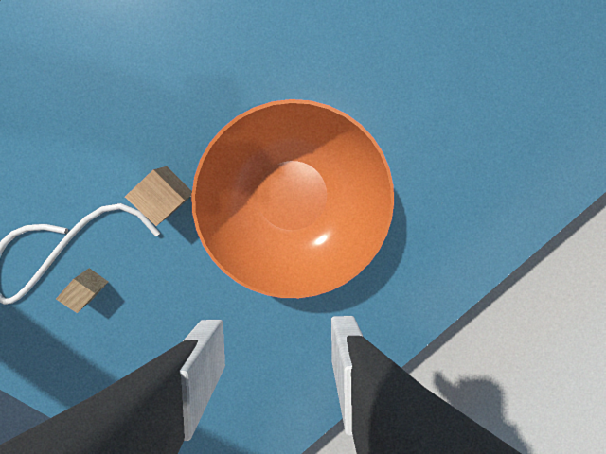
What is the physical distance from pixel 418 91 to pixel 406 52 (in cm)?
4.0

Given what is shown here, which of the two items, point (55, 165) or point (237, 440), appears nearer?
point (55, 165)

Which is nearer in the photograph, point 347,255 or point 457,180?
point 347,255

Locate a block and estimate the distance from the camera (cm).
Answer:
(159,195), 30.7 cm

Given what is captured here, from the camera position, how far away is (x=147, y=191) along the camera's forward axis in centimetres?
30.5

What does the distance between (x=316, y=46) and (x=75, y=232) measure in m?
0.322

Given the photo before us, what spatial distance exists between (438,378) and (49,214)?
1.877 feet

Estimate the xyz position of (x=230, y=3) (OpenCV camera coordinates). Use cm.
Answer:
(-6.9, -21.4, 30.3)

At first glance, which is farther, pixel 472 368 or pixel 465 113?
pixel 472 368

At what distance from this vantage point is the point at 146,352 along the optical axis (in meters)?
0.396

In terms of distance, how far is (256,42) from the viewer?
31.3cm

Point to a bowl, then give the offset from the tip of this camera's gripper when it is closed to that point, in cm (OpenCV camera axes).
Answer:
[293,199], offset (-0.2, -7.3, 24.1)

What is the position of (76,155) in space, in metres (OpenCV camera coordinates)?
(-0.235, -0.074, 0.328)

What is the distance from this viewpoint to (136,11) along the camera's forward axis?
11.73 inches

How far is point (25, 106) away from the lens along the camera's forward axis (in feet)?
1.022

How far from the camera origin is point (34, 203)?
13.27 inches

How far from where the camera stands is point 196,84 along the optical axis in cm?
31.9

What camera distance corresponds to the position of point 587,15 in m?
0.333

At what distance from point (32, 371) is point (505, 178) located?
619mm
